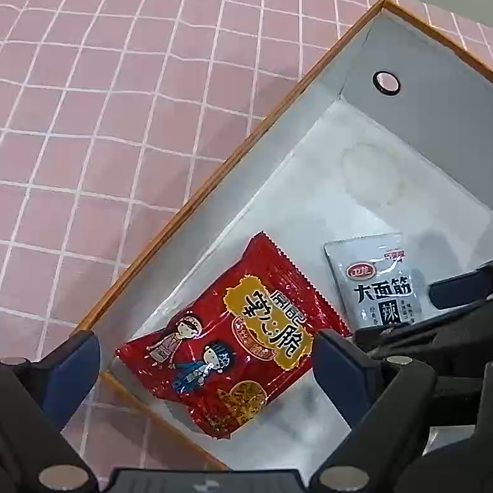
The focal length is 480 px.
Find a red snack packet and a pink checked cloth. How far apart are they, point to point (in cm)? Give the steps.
Red snack packet: at (229, 353), depth: about 26.1 cm
Pink checked cloth: at (59, 91), depth: about 35.6 cm
Difference in the image plane: about 22.0 cm
Depth difference = 35.6 - 26.1 = 9.5 cm
Distance = sqrt(difference in the image plane^2 + depth difference^2) = sqrt(22.0^2 + 9.5^2) = 24.0 cm
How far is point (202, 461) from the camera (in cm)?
26.1
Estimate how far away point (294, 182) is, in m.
0.34
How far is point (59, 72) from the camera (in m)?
0.36
